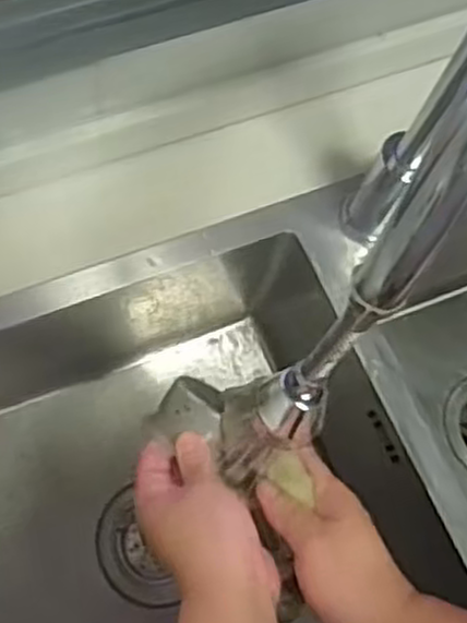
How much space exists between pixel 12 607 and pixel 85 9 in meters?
0.515

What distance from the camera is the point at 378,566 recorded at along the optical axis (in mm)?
478

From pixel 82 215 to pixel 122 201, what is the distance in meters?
0.037

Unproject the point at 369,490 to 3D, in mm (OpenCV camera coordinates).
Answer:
(126, 167, 816)

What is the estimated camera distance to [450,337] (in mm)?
911

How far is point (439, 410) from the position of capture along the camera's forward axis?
2.820 feet

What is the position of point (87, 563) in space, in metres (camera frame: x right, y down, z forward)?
(-0.135, 0.230, 0.766)

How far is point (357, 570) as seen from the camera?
474mm

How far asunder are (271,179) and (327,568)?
1.140ft

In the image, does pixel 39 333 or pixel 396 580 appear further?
pixel 39 333

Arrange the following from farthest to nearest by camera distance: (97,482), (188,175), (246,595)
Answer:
(97,482) → (188,175) → (246,595)

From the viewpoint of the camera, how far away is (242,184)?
0.710m

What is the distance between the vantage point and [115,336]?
832 mm

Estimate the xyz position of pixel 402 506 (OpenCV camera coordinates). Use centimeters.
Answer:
(15.1, 17.6, 79.0)

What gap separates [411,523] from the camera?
2.590ft

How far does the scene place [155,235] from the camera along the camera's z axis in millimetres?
706

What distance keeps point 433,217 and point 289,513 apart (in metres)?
0.232

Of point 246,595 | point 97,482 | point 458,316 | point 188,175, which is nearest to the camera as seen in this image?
point 246,595

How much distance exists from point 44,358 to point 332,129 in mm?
361

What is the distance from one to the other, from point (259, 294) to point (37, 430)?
0.256 metres

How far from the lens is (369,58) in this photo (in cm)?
68.9

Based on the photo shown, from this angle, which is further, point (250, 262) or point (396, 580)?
point (250, 262)
